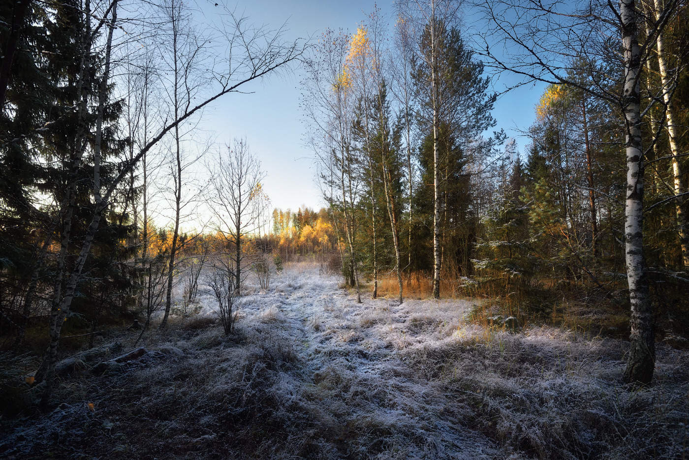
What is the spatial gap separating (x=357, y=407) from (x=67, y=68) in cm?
818

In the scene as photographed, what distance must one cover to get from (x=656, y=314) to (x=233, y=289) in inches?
513

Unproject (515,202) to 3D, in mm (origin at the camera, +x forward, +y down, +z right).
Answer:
(6508, -742, 4604)

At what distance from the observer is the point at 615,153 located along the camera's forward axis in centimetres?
620

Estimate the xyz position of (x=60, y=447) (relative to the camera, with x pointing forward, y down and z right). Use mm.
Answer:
(2355, 2124, -2769)

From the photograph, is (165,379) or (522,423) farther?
(165,379)

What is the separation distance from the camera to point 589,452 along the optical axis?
238cm

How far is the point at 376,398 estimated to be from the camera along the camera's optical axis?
11.3 ft

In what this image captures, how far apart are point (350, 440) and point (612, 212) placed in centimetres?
833

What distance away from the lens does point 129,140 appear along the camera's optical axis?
681 centimetres

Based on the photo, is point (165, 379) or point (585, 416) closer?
point (585, 416)

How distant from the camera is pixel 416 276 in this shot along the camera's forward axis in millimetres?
10578

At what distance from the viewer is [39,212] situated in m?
3.88

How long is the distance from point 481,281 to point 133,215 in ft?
35.5

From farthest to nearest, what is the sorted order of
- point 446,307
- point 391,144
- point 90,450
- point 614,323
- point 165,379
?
point 391,144
point 446,307
point 614,323
point 165,379
point 90,450

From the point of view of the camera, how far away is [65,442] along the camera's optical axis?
2.44 meters

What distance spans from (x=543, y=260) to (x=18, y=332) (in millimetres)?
10782

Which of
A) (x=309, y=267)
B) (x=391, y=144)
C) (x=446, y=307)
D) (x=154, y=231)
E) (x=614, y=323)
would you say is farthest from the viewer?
(x=309, y=267)

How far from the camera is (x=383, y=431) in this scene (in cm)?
281

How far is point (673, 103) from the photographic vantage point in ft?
15.8

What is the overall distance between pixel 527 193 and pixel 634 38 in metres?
6.95

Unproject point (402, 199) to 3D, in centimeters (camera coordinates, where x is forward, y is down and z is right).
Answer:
(1091, -140, 263)

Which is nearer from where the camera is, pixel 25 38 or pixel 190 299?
pixel 25 38
